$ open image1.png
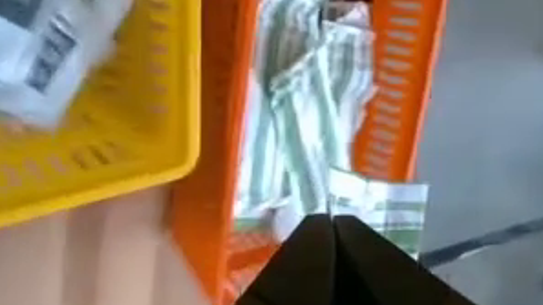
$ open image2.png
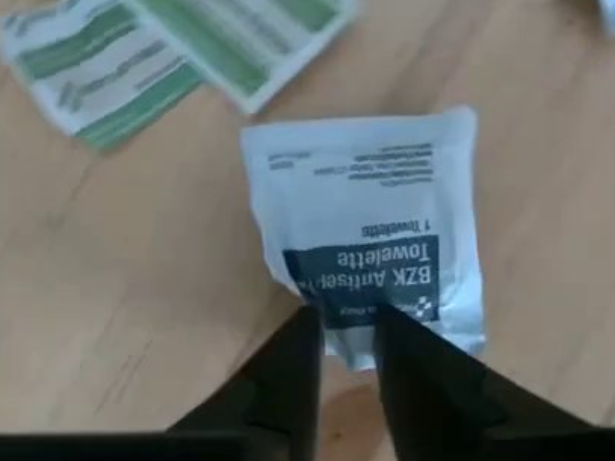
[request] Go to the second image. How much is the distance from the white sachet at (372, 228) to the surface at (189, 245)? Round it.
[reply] My estimate is 4 centimeters.
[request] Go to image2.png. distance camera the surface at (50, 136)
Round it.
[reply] It's 10 centimeters away.
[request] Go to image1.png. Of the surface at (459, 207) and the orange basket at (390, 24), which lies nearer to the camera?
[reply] The orange basket at (390, 24) is the nearer one.
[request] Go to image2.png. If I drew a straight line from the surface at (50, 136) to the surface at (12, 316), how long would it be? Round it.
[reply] The distance is about 4 centimeters.
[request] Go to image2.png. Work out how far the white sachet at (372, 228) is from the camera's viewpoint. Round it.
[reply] About 9 centimeters from the camera.
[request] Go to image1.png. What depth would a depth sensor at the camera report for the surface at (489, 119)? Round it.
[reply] Close to 214 centimeters.
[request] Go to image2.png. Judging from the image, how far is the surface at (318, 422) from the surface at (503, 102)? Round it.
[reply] ~7 centimeters
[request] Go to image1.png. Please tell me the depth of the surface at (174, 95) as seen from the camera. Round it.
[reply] The depth is 20 centimeters.
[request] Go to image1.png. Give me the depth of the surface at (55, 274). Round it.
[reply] Somewhere near 25 centimeters.
